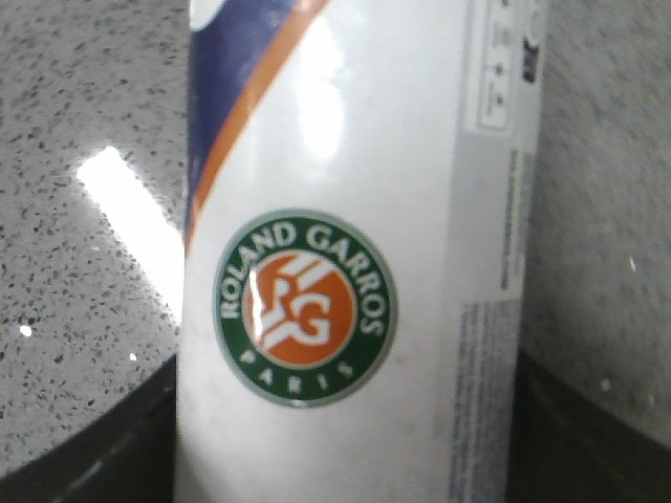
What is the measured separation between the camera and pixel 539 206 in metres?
0.183

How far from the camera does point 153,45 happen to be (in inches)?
7.19

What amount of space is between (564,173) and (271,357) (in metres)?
0.150

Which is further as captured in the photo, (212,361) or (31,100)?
(31,100)

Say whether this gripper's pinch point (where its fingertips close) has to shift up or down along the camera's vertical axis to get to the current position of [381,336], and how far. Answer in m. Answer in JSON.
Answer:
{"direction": "up", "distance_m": 0.019}

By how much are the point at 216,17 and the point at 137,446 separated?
0.060 metres

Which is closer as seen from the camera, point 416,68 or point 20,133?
point 416,68

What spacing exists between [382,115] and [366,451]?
4.5 centimetres

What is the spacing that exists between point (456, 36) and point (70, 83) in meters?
0.160

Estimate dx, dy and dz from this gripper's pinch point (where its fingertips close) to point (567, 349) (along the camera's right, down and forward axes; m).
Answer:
(0.079, 0.006, 0.063)

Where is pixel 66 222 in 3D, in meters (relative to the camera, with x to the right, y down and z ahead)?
(-0.094, -0.006, 0.178)

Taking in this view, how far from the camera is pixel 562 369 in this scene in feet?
0.588

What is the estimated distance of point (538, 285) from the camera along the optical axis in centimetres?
18.1

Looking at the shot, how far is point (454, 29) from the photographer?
6.8 cm

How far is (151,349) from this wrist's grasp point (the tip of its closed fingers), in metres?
0.087

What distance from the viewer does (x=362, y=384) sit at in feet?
0.226

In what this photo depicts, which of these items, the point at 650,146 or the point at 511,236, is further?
the point at 650,146

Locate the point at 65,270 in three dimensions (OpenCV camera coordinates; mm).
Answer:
(-93, 10, 176)

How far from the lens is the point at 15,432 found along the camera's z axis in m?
0.172

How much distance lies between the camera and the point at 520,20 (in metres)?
0.073

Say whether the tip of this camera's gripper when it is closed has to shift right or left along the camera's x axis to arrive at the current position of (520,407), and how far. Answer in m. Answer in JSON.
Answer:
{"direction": "right", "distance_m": 0.029}

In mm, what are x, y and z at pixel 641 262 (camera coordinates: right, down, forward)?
(106, 8, 183)

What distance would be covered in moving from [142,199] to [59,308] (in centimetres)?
4.6

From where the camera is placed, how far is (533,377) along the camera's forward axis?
3.35 inches

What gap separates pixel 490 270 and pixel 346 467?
0.112 ft
